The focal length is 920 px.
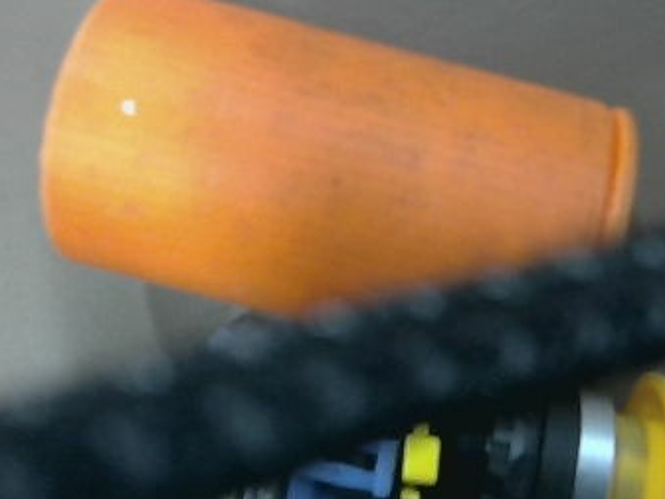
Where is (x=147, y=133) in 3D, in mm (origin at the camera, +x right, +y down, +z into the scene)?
(-25, -16, 128)

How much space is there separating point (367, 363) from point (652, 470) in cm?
4.9

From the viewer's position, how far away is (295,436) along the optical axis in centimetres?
13.0

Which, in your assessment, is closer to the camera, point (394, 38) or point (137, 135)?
point (137, 135)

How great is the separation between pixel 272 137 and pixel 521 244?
3.7 centimetres

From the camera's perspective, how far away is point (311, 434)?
131mm

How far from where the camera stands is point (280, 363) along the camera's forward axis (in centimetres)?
13.1

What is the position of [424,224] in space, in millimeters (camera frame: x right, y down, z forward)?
(13, -3, 125)

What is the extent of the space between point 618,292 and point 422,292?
0.03 metres

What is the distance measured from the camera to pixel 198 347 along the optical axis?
175 mm

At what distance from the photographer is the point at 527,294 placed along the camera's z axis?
0.425ft

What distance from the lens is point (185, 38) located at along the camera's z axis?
0.13m

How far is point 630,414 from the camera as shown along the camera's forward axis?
150 mm

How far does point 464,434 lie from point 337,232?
0.04m

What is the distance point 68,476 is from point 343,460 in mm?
39

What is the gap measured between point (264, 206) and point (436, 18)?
0.06m

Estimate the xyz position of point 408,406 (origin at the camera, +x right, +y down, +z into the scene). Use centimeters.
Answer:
(1.1, 2.3, 13.1)

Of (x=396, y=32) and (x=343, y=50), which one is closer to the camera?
(x=343, y=50)

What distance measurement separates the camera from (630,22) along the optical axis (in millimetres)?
165

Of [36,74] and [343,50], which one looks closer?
[343,50]

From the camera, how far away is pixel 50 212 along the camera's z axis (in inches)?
5.28
